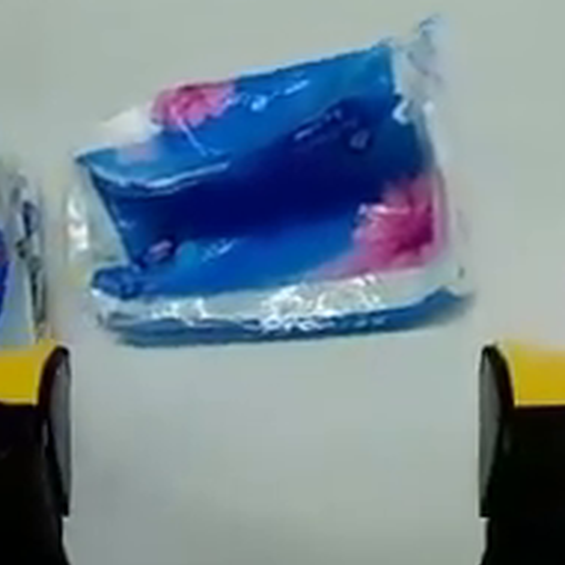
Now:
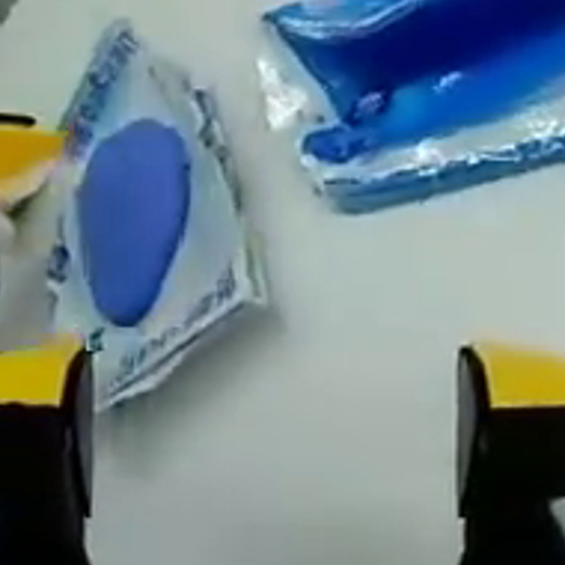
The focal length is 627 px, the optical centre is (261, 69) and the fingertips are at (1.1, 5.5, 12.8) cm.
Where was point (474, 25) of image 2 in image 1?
[255, 201]
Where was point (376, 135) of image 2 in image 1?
[156, 281]
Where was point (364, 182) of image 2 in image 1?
[141, 320]
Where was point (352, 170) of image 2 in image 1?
[133, 308]
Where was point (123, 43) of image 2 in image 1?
out of view
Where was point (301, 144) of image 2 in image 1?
[91, 278]
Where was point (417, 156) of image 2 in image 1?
[187, 308]
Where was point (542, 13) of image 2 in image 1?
[314, 202]
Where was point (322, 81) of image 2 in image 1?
[119, 225]
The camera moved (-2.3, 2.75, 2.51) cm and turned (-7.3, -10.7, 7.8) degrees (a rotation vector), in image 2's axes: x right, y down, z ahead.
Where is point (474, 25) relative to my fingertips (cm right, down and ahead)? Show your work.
Match in image 1: (255, 201)
Lens distortion: too large to triangulate
Depth by eye ~ 17.1 cm
Right of the camera ~ 6.0 cm
Down from the camera ~ -1.3 cm
From the fingertips = (right, down, depth) - fingertips = (6.0, -1.3, 17.1) - (1.1, 5.5, 12.8) = (4.9, -6.8, 4.3) cm
Is that point where the fingertips would close? no
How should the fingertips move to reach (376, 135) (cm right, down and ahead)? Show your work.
Match in image 1: (156, 281)
Lens distortion: large, but it mostly cancels out here
With the camera's turn undone = (156, 281) rotated by (7.3, 10.7, -7.8) degrees = (298, 198)
Parallax in x = 298 - 376 = -78 px
Pixels from centre = 298 - 261 = 37 px
Depth = (focal length * move right - pixels from centre * move ahead) / parallax = (627 * (-2.3) - 37 * 2.51) / (-78) = (-1442.1 - 92.87) / (-78) = -1534.97 / (-78) = 19.7 cm
Right of the camera = (x - centre x) * depth / focal length = (376 - 261) * 19.7 / 627 = 3.6 cm
Down from the camera = (y - centre y) * depth / focal length = (135 - 69) * 19.7 / 627 = 2.1 cm
From the fingertips = (right, down, depth) - fingertips = (3.6, 2.1, 19.7) - (1.1, 5.5, 12.8) = (2.5, -3.4, 6.9) cm
Is that point where the fingertips would close? no
